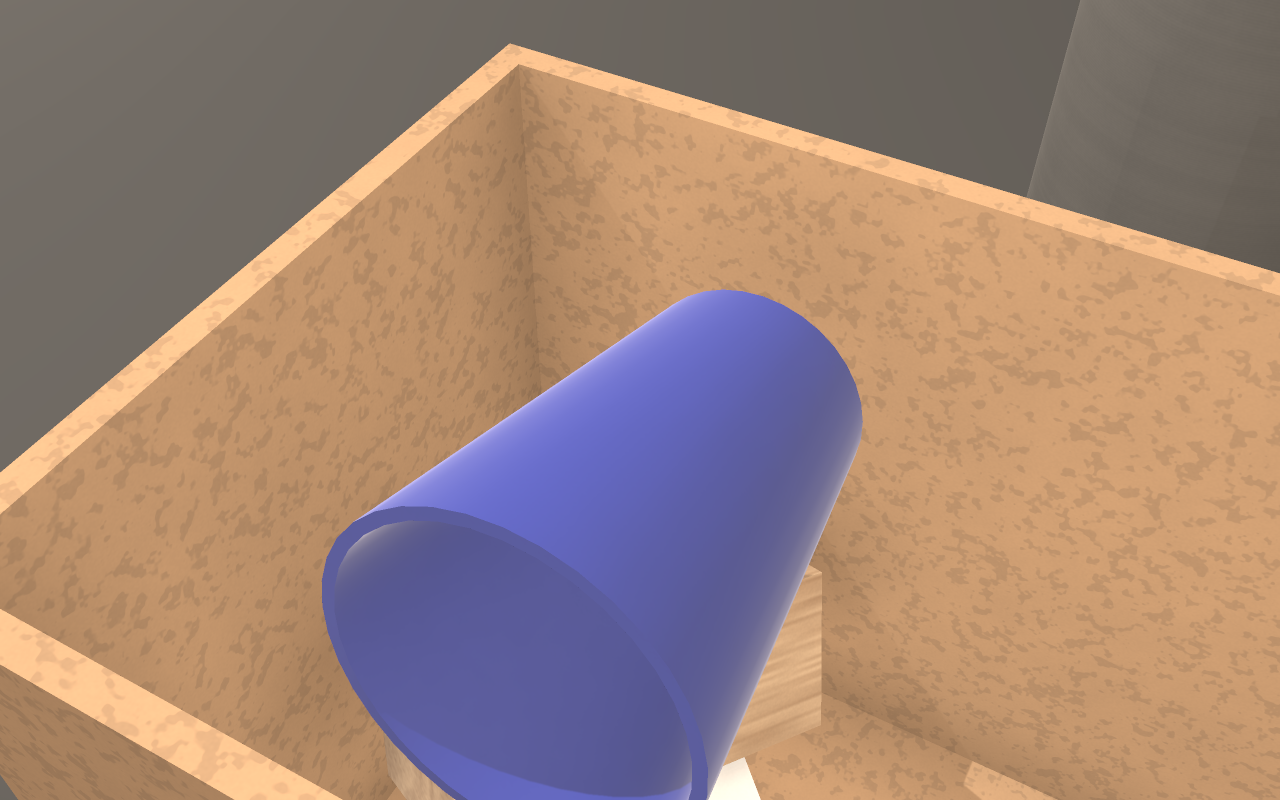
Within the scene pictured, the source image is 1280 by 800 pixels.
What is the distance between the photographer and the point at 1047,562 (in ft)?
1.16

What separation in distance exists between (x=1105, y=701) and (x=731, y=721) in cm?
19.8

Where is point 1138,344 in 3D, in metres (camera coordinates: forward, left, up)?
(0.293, -0.114, 0.013)

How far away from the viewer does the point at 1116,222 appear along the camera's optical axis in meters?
0.34

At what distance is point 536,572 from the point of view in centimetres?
29.0

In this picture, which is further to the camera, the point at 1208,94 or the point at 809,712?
the point at 809,712

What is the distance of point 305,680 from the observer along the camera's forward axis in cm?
34.3

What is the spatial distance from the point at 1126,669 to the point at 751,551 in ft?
0.59

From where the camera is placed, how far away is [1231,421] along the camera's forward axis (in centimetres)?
29.4

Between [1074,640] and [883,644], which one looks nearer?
[1074,640]

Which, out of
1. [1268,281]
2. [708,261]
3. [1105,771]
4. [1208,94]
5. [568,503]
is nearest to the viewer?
[568,503]

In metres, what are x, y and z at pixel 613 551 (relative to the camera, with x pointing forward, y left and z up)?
(0.212, 0.004, -0.025)

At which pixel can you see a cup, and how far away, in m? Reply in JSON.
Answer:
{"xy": [644, 521], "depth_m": 0.220}

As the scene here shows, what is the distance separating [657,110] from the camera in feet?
1.04

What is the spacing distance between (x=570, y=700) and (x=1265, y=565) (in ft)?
0.58

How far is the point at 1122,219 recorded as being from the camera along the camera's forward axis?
337 millimetres

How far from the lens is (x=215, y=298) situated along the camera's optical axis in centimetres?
26.5

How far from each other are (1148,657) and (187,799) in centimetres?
26.5
